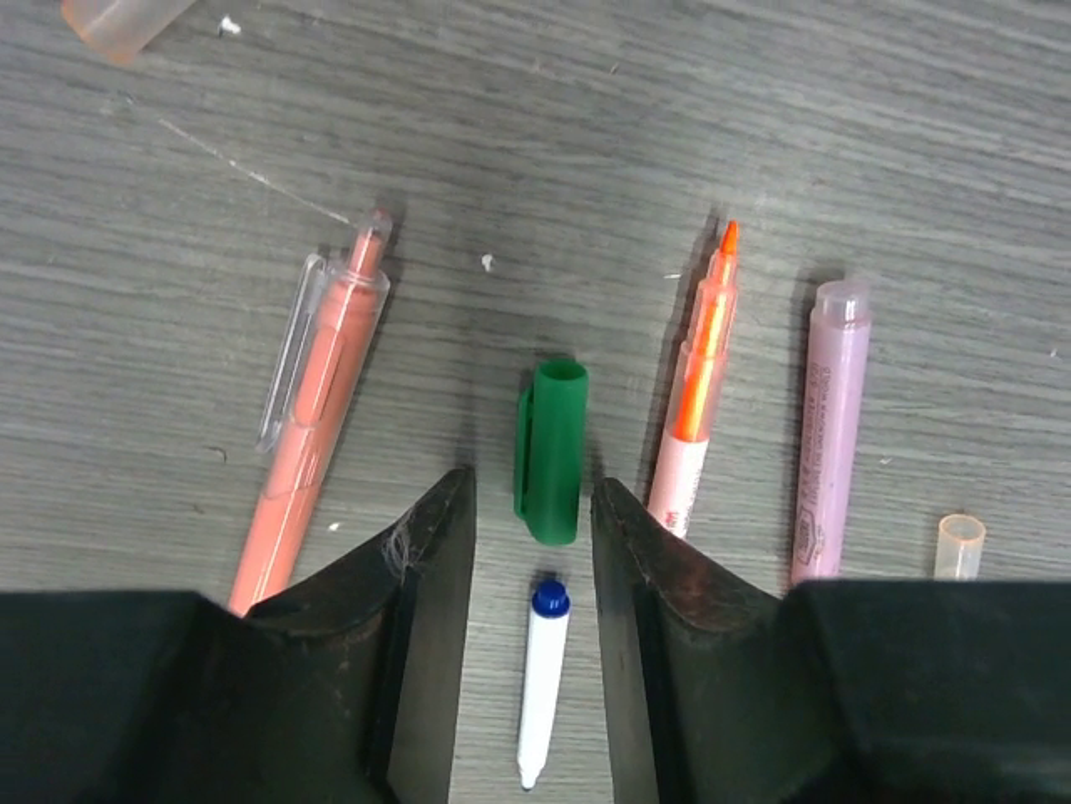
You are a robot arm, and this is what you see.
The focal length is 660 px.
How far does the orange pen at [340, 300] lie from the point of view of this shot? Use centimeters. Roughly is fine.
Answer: About 12 cm.
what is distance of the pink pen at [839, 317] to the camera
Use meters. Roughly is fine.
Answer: About 0.13 m.
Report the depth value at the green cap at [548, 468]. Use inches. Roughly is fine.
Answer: About 5 in.
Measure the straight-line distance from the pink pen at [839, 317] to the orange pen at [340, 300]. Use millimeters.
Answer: About 94 mm.
